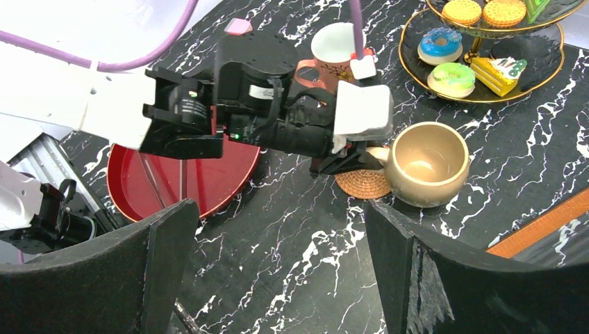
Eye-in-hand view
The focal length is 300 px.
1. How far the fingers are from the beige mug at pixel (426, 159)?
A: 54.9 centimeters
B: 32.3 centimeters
B
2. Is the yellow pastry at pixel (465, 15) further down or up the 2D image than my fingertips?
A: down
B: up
B
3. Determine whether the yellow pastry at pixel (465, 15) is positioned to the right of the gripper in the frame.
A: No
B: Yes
B
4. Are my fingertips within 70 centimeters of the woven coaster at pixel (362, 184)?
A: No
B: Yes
B
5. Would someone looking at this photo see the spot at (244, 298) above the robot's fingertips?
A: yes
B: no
B
